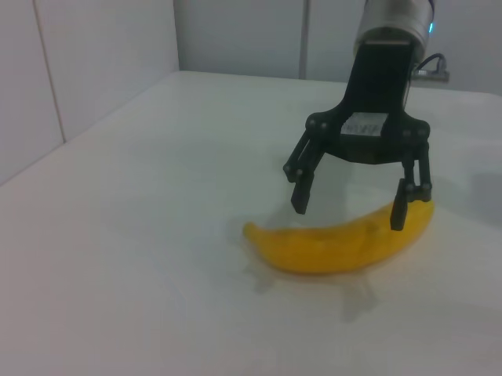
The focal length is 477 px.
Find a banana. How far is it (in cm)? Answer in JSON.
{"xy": [333, 249], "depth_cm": 37.8}
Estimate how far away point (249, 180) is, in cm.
52.3
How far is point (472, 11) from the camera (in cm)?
73.6
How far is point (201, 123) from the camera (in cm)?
66.8
